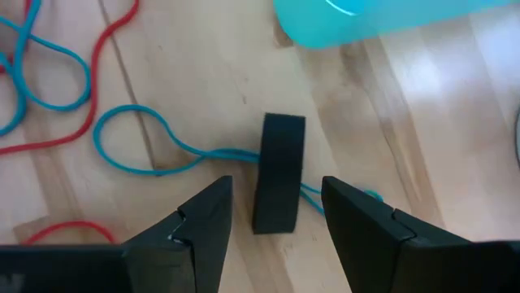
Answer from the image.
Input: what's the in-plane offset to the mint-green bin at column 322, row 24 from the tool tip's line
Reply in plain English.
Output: Needs 1.7 centimeters to the right and 6.5 centimeters up to point at the mint-green bin at column 322, row 24.
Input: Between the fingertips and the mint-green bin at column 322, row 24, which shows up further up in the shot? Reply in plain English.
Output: The mint-green bin at column 322, row 24 is further up in the shot.
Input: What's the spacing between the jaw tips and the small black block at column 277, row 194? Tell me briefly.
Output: My estimate: 1.4 centimeters.
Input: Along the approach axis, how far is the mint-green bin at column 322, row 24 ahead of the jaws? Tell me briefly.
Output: Still 2.9 centimeters.
